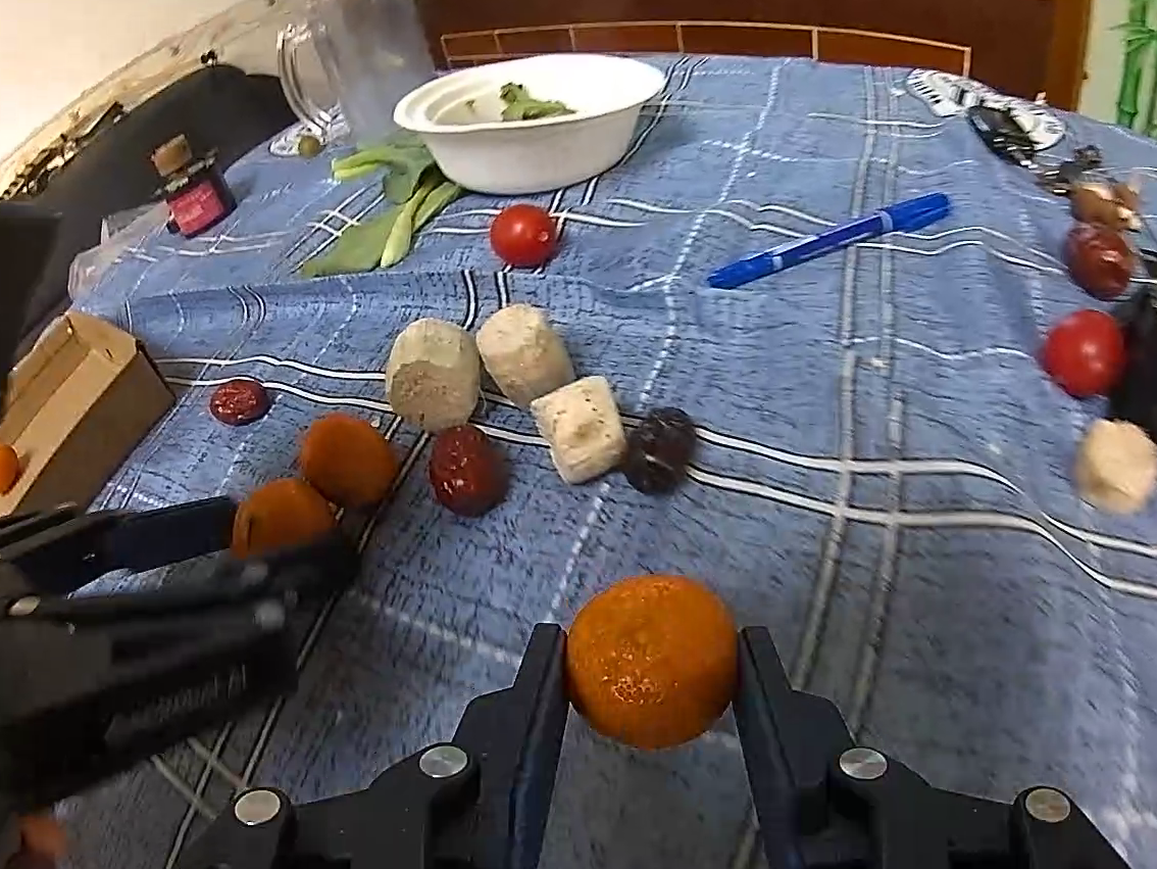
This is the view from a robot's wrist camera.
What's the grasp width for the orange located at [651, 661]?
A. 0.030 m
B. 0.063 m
A
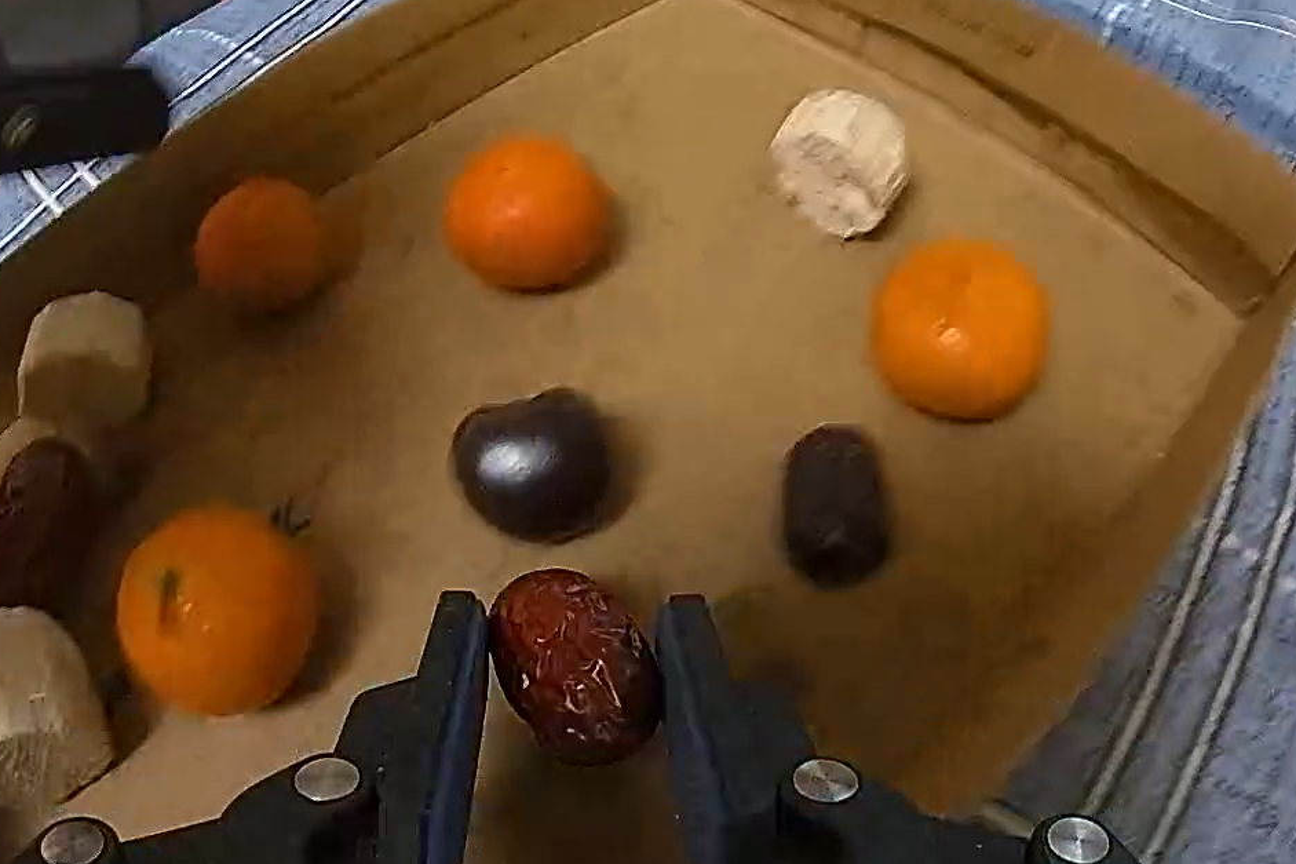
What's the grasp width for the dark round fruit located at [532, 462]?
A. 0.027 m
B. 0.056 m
A
